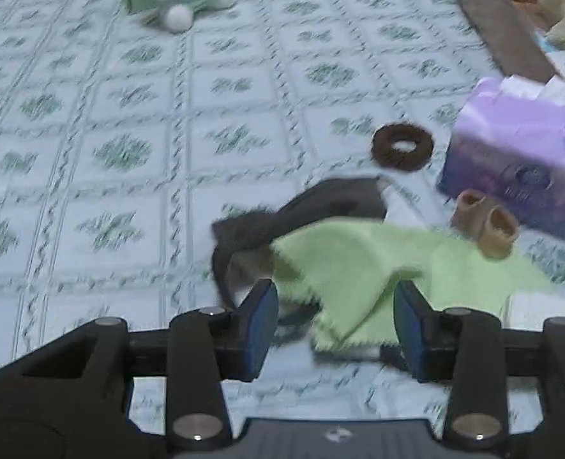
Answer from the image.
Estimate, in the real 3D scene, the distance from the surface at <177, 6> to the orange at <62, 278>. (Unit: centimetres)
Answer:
orange not found
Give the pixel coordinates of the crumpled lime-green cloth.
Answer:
<383, 275>
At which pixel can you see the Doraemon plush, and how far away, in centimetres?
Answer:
Doraemon plush not visible
